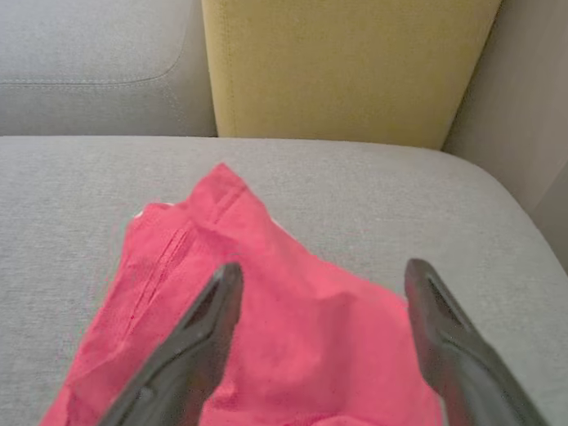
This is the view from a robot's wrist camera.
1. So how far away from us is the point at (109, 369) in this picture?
Approx. 6.1 inches
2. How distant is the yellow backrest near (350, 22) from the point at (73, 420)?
Approx. 15.3 inches
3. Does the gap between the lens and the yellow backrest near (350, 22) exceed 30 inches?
No
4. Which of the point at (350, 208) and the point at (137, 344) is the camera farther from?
The point at (350, 208)
